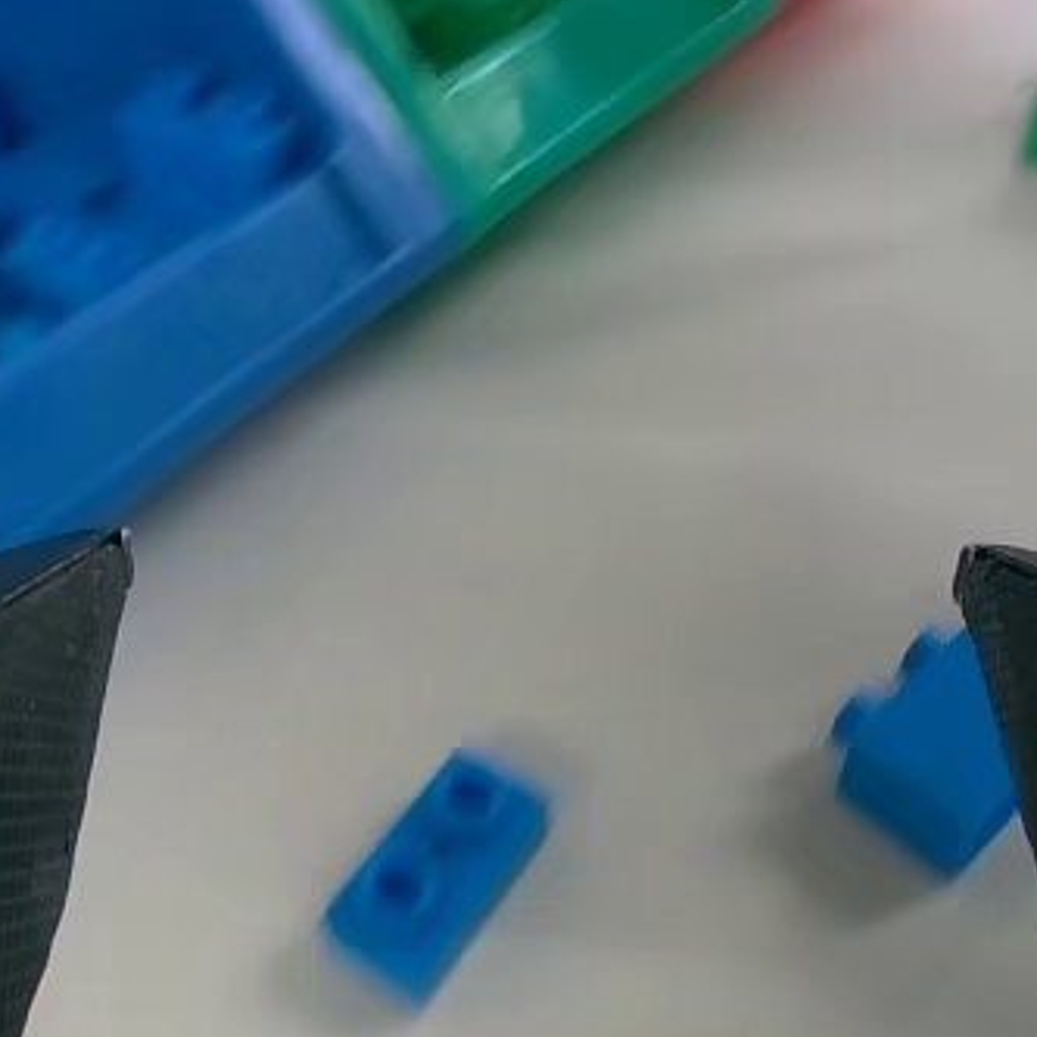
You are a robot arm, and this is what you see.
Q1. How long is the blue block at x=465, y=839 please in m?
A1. 0.031

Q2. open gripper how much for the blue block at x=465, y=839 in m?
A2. 0.017

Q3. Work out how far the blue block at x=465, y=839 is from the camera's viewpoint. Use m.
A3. 0.164

